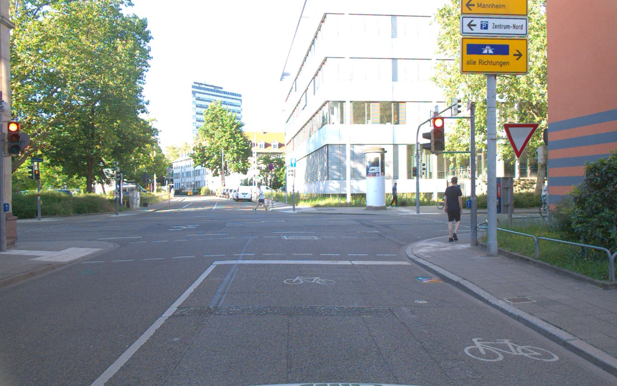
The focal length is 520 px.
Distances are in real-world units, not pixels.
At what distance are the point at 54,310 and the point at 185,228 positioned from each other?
45.2 feet

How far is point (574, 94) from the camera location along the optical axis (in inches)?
625

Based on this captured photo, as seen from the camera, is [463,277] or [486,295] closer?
[486,295]

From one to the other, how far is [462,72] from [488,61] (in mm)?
750

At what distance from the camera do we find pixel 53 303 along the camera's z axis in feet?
25.3

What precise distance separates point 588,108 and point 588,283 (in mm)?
9083

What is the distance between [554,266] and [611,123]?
720 cm

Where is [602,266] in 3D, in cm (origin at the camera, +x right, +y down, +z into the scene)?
(472, 112, 832)

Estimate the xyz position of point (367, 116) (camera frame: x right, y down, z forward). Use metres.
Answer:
(5.40, -6.68, 47.61)

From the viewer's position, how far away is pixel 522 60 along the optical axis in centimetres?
1116

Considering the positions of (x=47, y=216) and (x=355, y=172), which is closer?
(x=47, y=216)

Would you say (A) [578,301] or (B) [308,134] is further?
(B) [308,134]

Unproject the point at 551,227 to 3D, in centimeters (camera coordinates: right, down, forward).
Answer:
(539, 72, 1149)

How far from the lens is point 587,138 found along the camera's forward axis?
15342mm

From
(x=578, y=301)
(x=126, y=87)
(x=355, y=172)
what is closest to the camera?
(x=578, y=301)

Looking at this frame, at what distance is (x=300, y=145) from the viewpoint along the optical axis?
71571mm

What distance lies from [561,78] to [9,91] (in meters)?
16.5

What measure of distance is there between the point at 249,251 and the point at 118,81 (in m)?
22.7

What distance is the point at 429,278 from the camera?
31.1ft

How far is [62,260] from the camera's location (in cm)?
1258

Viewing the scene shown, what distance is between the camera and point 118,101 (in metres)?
32.4

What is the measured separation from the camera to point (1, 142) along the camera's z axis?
1359 cm

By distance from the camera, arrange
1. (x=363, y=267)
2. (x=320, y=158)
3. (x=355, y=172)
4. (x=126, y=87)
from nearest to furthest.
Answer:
(x=363, y=267) < (x=126, y=87) < (x=355, y=172) < (x=320, y=158)
